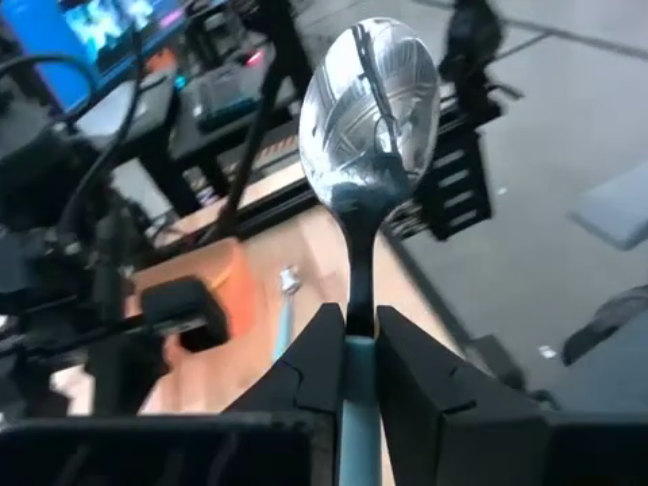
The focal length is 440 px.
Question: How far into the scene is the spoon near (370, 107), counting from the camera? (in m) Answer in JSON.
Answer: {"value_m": 0.087}

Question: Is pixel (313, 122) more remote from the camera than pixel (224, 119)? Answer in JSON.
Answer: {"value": false}

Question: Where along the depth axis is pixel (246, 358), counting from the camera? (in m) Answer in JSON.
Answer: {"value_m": 0.520}

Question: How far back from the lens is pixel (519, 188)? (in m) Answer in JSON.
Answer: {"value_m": 1.905}

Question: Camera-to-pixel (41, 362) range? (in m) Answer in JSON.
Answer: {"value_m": 0.267}

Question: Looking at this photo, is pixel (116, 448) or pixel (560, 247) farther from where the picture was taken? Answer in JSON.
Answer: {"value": "pixel (560, 247)"}

